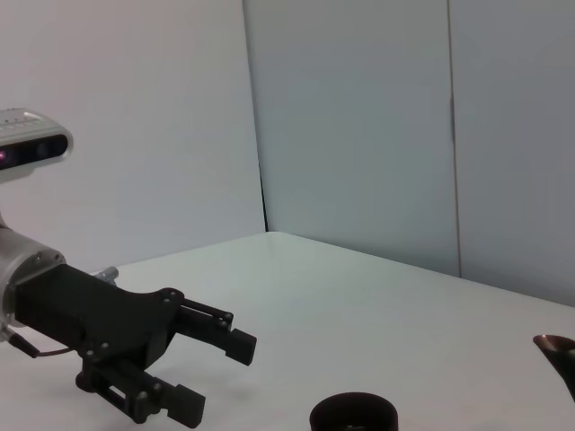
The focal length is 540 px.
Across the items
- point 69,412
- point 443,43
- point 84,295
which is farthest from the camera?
point 443,43

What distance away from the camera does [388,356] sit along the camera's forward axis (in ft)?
1.49

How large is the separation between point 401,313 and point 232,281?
23.6 centimetres

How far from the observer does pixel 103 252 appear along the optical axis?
776 mm

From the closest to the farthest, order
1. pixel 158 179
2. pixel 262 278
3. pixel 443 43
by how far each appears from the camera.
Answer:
pixel 443 43 → pixel 262 278 → pixel 158 179

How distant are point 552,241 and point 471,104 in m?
0.16

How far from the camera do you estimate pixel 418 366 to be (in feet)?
1.42

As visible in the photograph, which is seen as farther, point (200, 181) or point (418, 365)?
point (200, 181)

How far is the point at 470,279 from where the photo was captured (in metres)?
0.63

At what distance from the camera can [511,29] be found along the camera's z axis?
1.721 ft

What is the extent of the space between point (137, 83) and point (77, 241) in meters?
0.24

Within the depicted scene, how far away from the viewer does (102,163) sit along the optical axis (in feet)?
2.49

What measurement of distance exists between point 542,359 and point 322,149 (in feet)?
1.44

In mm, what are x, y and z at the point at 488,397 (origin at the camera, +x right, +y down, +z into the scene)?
(136, 127, 385)

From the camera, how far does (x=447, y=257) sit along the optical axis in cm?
65.1

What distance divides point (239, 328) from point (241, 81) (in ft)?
1.52

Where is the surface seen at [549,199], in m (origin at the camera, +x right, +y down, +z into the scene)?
(0.247, -0.016, 0.531)

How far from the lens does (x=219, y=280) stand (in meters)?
0.69

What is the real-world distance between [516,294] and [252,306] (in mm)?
275

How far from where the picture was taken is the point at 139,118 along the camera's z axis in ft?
2.55

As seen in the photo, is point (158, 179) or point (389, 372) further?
point (158, 179)

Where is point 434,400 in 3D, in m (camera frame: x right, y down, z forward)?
(0.099, 0.130, 0.386)
